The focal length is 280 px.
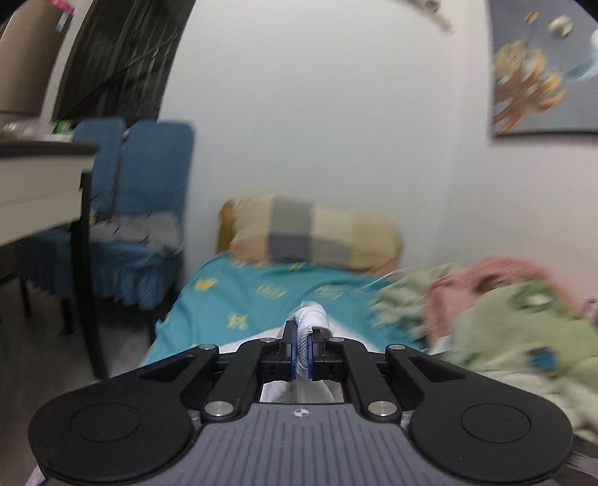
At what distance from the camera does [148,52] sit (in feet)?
3.365

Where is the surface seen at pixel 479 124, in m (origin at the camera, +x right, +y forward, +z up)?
(0.875, 1.050, 0.672)

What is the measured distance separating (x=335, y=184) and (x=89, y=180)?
1019mm

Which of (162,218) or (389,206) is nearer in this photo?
(162,218)

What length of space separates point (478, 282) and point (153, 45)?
1.805 meters

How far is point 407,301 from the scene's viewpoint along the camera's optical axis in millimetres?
757

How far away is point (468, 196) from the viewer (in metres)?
1.156

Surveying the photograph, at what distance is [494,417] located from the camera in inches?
1.87

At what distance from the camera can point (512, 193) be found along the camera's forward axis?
0.864 metres

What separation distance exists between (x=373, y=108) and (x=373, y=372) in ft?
4.540

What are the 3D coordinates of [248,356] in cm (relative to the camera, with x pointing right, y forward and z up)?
(-1.8, 9.0, -3.2)

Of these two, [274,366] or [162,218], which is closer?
[274,366]

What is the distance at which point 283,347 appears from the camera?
107 millimetres

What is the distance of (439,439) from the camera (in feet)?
0.149

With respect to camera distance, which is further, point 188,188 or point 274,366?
point 188,188

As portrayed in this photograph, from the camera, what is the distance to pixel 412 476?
0.123ft

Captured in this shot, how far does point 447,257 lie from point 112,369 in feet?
5.186
